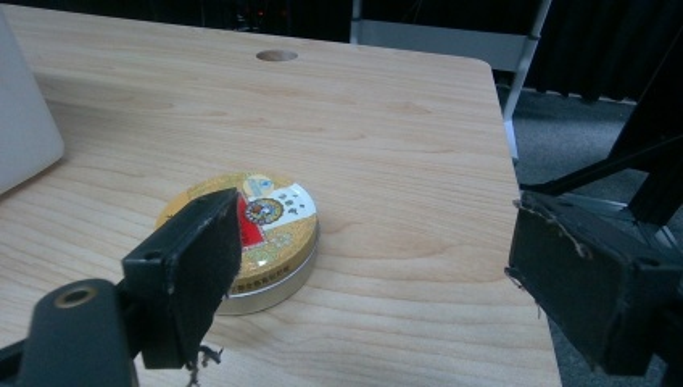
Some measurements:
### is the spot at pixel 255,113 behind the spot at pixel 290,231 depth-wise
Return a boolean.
True

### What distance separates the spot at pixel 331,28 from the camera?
Somewhere near 190.8 centimeters.

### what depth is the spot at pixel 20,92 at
18.7 centimeters, roughly.

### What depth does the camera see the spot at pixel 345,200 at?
20.1 centimeters from the camera.

